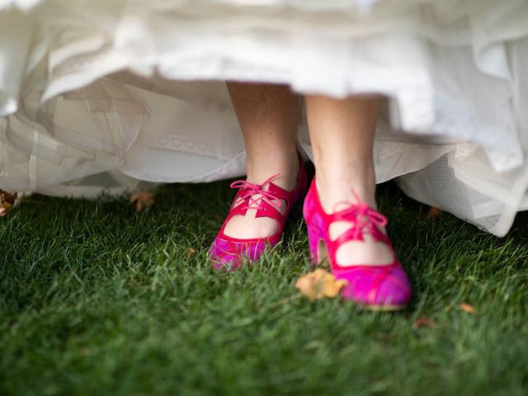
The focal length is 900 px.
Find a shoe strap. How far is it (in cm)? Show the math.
Position in the image: (261, 201)
Edge pixels: (235, 196), (289, 202)
Size in pixels = √((289 − 235)² + (202 − 196)²) = 54 px
Actual size ≈ 7.5 cm
Depth = focal length × actual size / size in pixels = 900 × 7.5 / 54 = 125.0 cm
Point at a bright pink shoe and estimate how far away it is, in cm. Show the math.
Position in the image: (356, 275)
Edge pixels: (308, 191), (399, 308)
Size in pixels = √((399 − 308)² + (308 − 191)²) = 148 px
Actual size ≈ 17.4 cm
Depth = focal length × actual size / size in pixels = 900 × 17.4 / 148 = 105.8 cm
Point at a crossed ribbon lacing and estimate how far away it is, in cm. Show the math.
Position in the image: (361, 218)
Edge pixels: (338, 202), (384, 226)
Size in pixels = √((384 − 338)² + (226 − 202)²) = 52 px
Actual size ≈ 6.3 cm
Depth = focal length × actual size / size in pixels = 900 × 6.3 / 52 = 109.0 cm
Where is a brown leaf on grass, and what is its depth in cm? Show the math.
Position in the image: (319, 285)
Edge pixels: (295, 284), (346, 285)
Size in pixels = √((346 − 295)² + (285 − 284)²) = 51 px
Actual size ≈ 6.0 cm
Depth = focal length × actual size / size in pixels = 900 × 6.0 / 51 = 105.9 cm
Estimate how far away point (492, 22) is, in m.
1.046
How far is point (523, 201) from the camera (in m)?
1.169
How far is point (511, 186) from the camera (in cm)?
115.4
